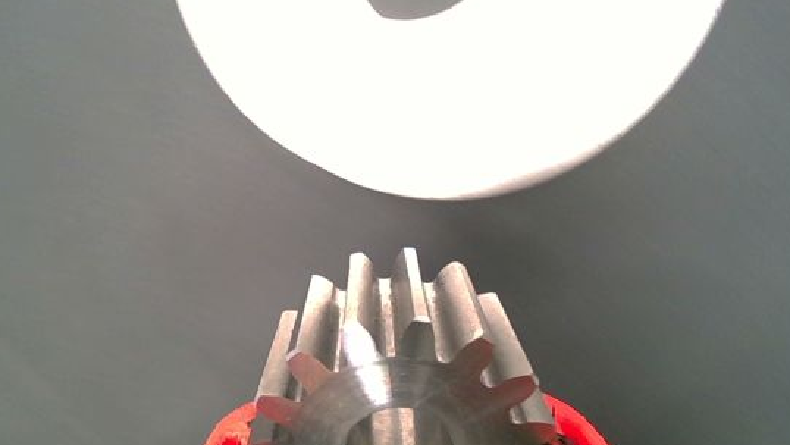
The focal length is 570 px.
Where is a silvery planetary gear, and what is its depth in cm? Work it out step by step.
Location: (403, 403)
Opposite edges: (255, 399), (545, 406)
Size in pixels = sqrt((545 - 255)^2 + (406 - 399)^2) = 290 px
Real size: about 3.9 cm
Depth = focal length * real size / size in pixels = 570 * 3.9 / 290 = 7.7 cm
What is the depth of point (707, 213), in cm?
15.2
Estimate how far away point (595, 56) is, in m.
0.143
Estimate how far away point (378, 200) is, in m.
0.169
